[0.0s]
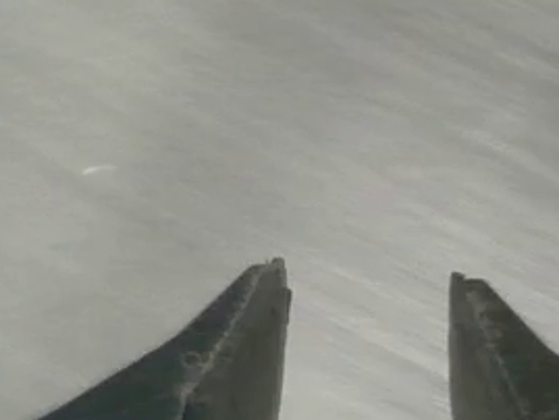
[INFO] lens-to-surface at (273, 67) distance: 35.2 centimetres
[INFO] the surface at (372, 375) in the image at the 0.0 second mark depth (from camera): 36.4 centimetres
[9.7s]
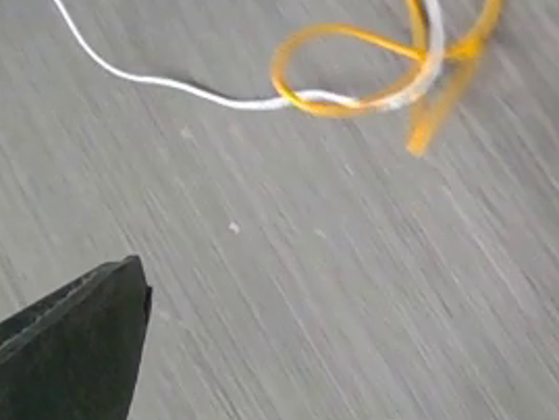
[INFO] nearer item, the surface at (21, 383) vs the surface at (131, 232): the surface at (21, 383)
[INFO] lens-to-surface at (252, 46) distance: 26.8 centimetres
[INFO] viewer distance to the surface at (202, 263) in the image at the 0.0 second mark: 37.4 centimetres
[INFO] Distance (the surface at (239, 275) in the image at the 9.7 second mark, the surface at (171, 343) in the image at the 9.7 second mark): 5.0 centimetres
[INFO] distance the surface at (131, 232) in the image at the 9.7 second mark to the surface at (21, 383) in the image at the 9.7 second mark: 22.7 centimetres
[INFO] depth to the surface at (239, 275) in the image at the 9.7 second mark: 29.6 centimetres
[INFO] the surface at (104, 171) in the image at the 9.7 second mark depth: 33.2 centimetres
